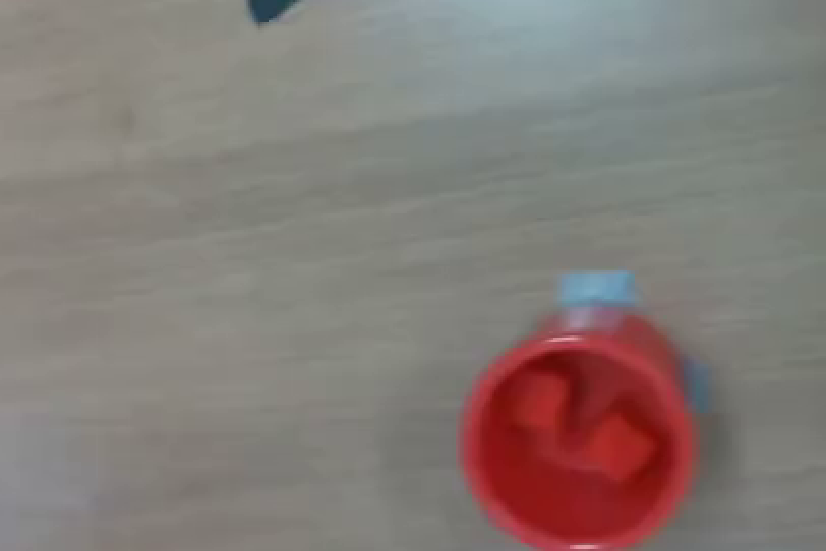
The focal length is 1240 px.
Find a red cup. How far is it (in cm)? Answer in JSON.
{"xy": [576, 423], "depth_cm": 57.2}
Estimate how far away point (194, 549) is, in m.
0.61
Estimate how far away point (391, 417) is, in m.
0.59
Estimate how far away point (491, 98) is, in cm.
55.1
